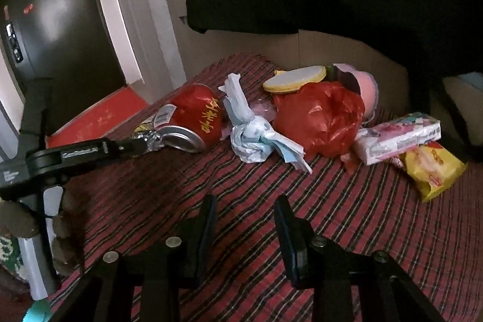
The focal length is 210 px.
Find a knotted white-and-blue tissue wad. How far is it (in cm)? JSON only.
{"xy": [257, 137], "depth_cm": 21.6}
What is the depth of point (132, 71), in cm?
181.1
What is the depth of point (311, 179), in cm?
21.4
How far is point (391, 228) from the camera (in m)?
0.15
